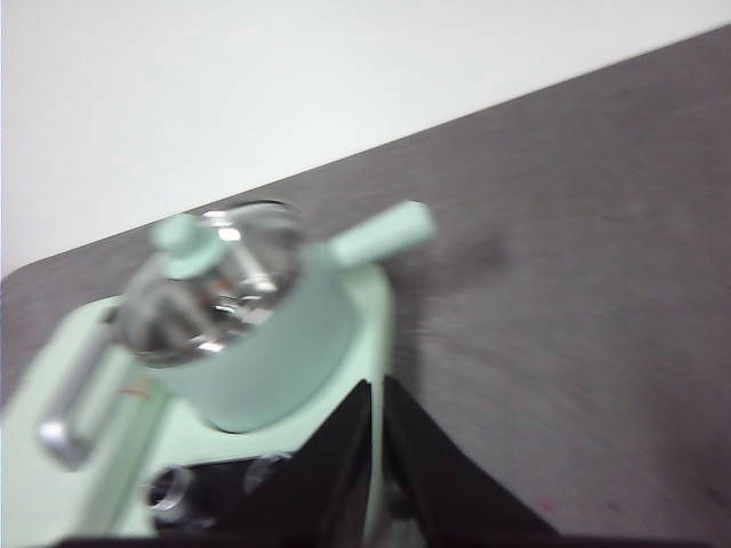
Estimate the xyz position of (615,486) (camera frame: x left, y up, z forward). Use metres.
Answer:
(-0.140, -0.125, 0.301)

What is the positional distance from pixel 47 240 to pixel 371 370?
83.9 cm

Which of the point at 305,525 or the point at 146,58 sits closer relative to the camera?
the point at 305,525

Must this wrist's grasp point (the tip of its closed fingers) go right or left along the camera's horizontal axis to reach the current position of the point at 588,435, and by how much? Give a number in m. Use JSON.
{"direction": "right", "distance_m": 0.135}

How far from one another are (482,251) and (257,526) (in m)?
0.445

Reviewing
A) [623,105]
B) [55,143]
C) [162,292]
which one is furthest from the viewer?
[55,143]

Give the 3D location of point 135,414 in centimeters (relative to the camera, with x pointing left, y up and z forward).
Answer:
(18.4, -11.0, 39.8)

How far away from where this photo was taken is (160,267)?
402 mm

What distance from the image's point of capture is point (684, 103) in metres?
0.535

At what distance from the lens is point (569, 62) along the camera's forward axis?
65.7 cm

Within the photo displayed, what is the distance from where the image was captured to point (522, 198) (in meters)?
0.529

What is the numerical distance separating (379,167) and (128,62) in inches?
14.90

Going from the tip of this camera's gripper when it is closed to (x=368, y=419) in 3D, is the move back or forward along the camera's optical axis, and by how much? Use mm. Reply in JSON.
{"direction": "back", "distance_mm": 19}

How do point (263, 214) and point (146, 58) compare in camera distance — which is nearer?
point (263, 214)

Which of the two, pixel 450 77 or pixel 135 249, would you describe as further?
pixel 135 249

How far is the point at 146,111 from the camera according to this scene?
2.499ft

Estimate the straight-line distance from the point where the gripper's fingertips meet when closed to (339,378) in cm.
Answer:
25.4

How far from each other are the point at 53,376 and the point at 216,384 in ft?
0.772

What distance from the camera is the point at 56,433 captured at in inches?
13.93

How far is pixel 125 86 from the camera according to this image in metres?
0.740

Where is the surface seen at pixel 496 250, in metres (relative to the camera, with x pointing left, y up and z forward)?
(-0.115, 0.021, 0.487)

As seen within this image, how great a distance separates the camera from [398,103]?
0.713 meters

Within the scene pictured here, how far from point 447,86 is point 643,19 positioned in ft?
0.795

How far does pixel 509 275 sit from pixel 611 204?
0.380ft

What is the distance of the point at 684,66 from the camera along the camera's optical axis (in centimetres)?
58.4

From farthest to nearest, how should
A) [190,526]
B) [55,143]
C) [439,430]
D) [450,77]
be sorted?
1. [55,143]
2. [450,77]
3. [190,526]
4. [439,430]

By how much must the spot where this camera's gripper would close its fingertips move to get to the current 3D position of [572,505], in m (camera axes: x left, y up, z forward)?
(-0.115, -0.107, 0.180)
